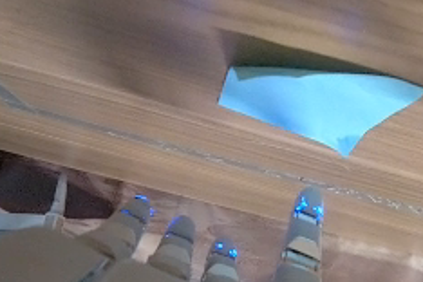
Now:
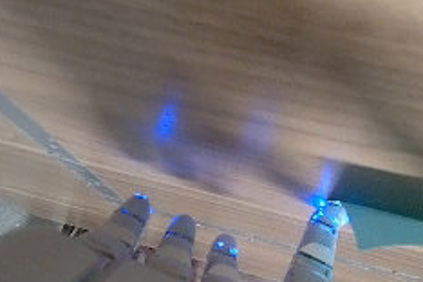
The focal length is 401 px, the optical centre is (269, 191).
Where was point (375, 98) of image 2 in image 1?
out of view
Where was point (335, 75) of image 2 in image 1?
out of view
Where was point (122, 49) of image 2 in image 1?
out of view
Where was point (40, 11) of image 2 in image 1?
out of view
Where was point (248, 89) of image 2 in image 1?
out of view
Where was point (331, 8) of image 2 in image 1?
out of view
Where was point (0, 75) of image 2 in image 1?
out of view
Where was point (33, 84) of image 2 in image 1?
out of view
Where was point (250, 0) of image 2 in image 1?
out of view
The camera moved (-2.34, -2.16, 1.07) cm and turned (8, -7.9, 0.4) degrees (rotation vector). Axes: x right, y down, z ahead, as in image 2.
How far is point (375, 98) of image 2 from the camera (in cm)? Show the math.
Same point in image 1: out of view, so can't triangulate
Depth ~ 10.9 cm
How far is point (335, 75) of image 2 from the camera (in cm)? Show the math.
Same point in image 1: out of view, so can't triangulate
Depth ~ 10.5 cm
